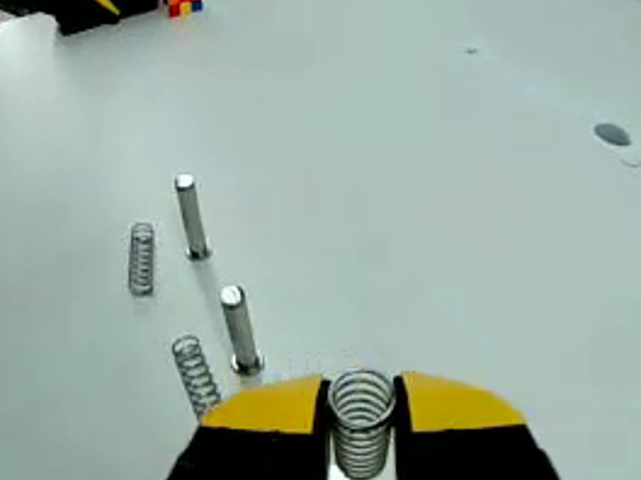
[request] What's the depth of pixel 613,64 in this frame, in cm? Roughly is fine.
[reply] Approx. 55 centimetres.
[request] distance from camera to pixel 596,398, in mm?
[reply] Approx. 239 millimetres.
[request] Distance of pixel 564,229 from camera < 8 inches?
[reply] No.
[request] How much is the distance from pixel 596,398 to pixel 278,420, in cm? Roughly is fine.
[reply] Approx. 22 centimetres.
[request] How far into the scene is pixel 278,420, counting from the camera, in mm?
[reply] Approx. 89 millimetres.
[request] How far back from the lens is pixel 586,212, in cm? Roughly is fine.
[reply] Approx. 35 centimetres.
